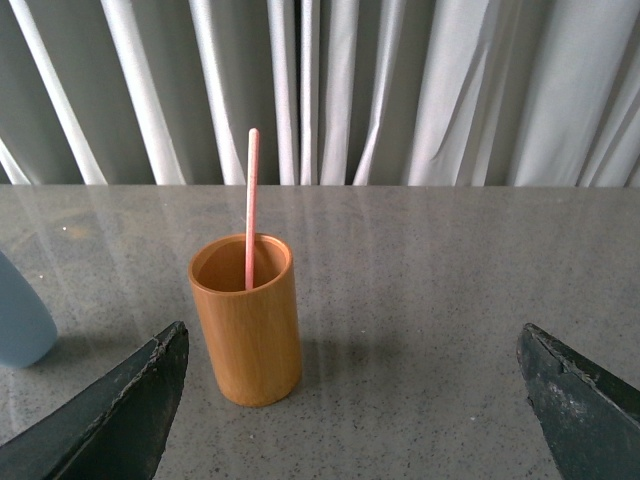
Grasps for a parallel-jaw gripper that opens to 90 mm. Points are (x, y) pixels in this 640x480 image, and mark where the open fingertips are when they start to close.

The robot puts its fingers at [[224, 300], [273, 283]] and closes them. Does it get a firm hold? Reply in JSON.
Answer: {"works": false, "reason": "misses"}

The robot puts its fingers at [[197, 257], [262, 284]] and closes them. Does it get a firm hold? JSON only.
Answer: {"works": true}

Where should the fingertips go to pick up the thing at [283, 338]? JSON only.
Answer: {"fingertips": [[187, 289], [297, 270]]}

